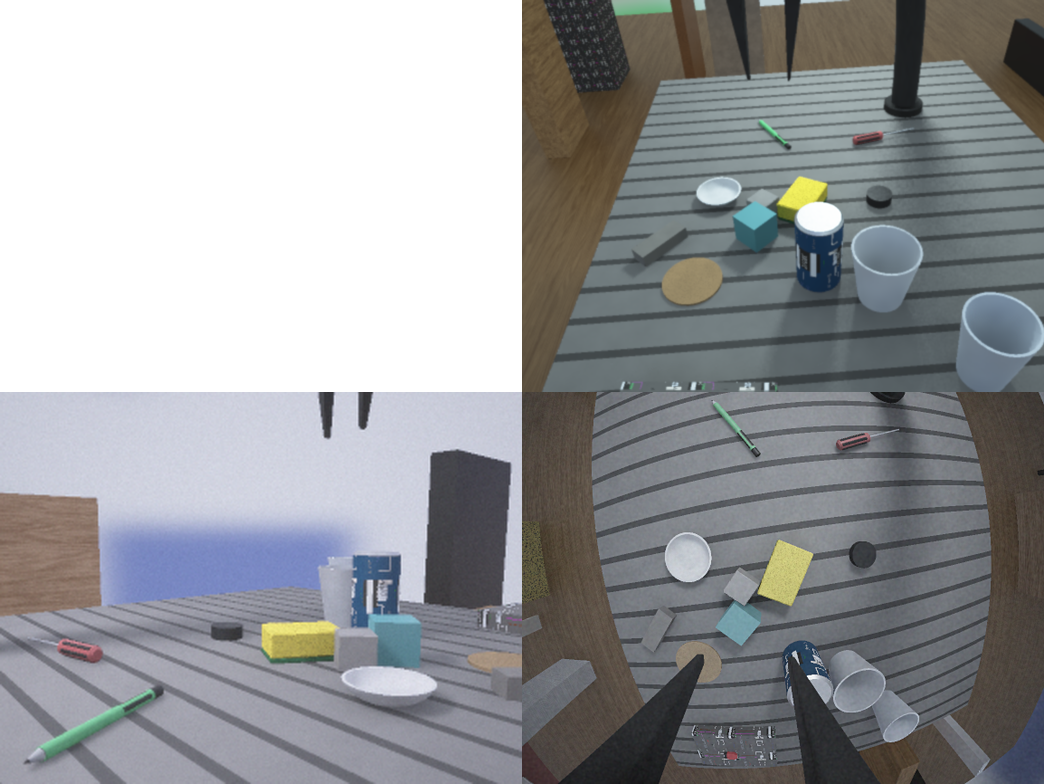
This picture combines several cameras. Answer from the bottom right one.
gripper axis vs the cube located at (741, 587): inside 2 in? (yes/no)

yes

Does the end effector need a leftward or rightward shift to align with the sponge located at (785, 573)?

right

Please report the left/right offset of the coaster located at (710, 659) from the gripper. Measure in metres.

left 0.086 m

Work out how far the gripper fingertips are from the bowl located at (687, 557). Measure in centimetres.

28.1 cm

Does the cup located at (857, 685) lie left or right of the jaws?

right

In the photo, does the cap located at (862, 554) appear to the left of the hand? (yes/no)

no

